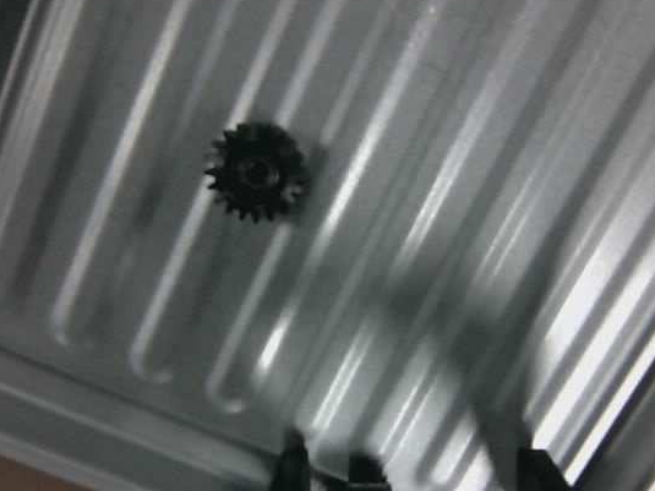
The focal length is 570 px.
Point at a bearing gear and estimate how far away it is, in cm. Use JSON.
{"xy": [258, 172], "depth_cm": 12.2}
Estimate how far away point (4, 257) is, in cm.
13.4
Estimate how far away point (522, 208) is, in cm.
13.7
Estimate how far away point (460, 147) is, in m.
0.13
